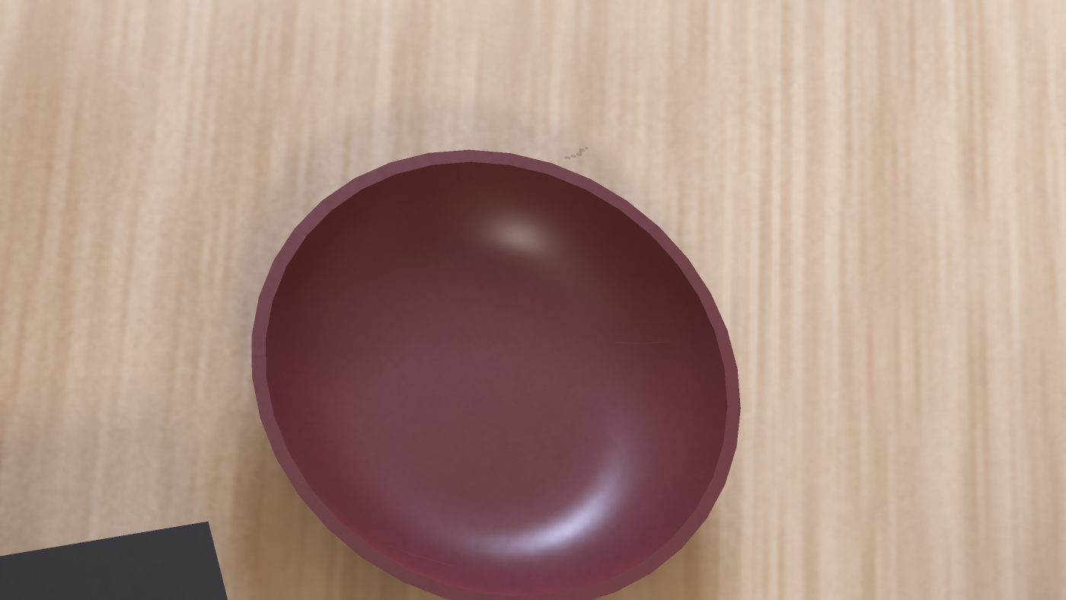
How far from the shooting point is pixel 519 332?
0.713 m

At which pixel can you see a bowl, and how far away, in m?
[495, 378], 0.707 m

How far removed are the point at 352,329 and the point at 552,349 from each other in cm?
4.5

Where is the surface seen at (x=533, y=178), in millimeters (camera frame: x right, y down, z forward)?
(0, -27, 712)

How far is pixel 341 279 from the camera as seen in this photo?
2.301ft

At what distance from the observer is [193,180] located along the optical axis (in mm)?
714

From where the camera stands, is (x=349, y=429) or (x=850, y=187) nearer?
(x=349, y=429)

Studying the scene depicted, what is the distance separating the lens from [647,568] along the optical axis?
2.217ft

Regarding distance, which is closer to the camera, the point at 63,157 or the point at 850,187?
the point at 63,157

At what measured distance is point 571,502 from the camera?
2.291 feet

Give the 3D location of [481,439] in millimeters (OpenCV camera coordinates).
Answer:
(-11, 30, 700)

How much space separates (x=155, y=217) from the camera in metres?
0.707

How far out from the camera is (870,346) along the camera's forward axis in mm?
740

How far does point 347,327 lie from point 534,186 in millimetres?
52

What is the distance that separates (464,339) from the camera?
0.709 m

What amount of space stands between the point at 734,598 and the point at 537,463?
0.170 feet

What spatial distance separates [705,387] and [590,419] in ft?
0.086

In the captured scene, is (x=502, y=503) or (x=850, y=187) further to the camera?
(x=850, y=187)
